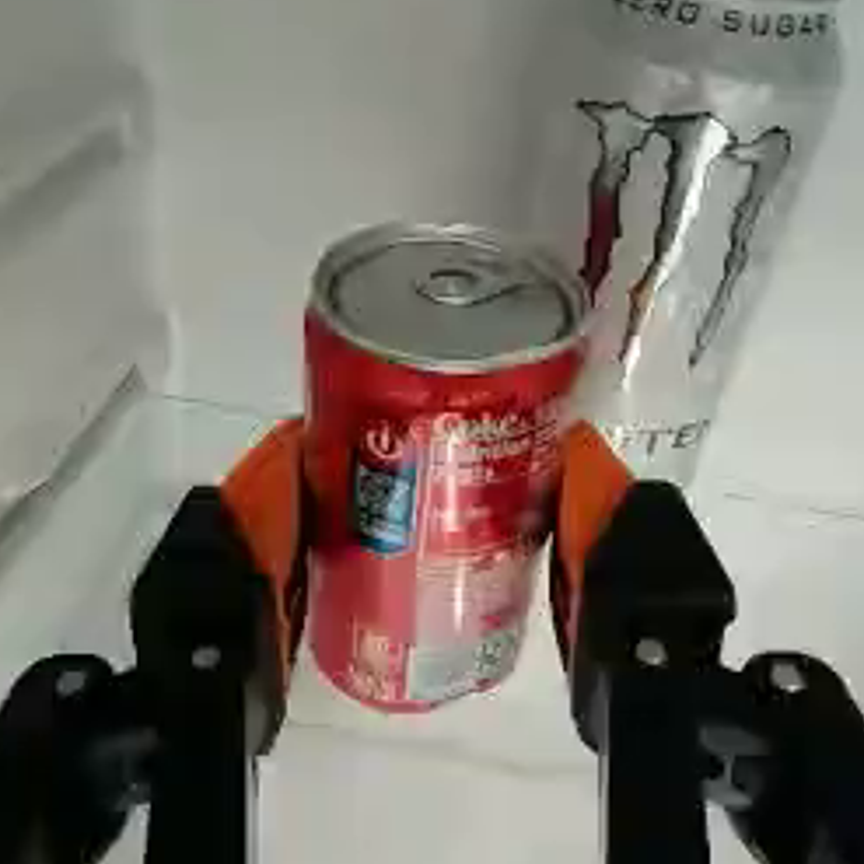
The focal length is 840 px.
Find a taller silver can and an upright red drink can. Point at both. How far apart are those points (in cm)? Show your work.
Taller silver can: at (701, 197), depth ≈ 19.3 cm
Upright red drink can: at (449, 456), depth ≈ 14.2 cm
Difference in the image plane ≈ 7.9 cm
Depth difference = 19.3 - 14.2 = 5.1 cm
Distance = √(difference in the image plane² + depth difference²) = √(7.9² + 5.1²) = 9.4 cm
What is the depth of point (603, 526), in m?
0.151
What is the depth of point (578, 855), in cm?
32.5
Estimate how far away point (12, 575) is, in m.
0.240
